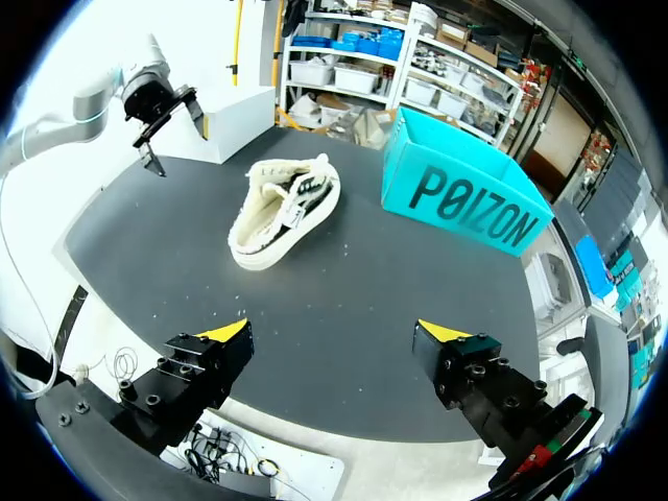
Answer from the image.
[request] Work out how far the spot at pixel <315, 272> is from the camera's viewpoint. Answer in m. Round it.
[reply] about 0.32 m
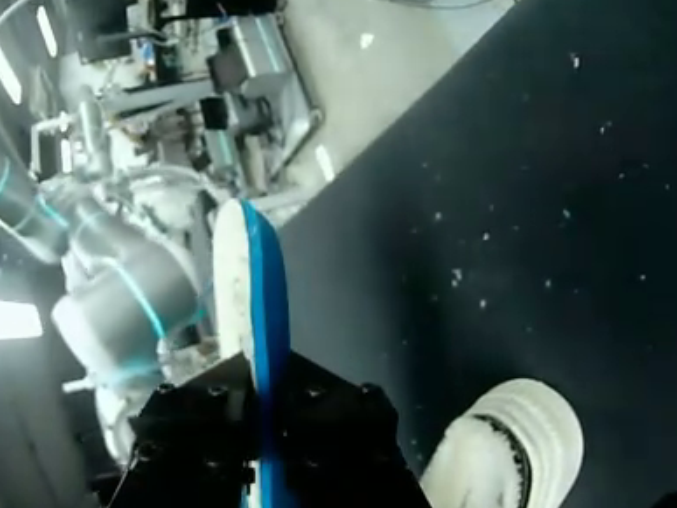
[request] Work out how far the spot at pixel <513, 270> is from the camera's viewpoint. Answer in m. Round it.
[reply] about 0.18 m
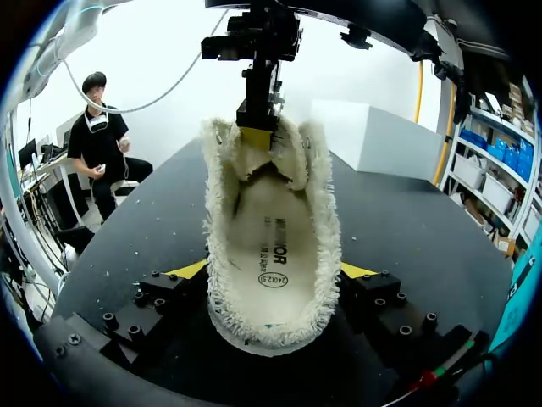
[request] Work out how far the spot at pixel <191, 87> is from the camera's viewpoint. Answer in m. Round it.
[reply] about 1.16 m
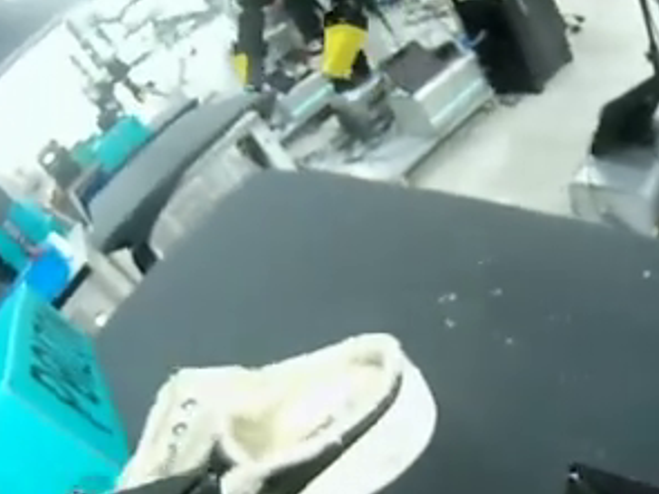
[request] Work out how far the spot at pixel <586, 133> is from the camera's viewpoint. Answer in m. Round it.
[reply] about 1.61 m
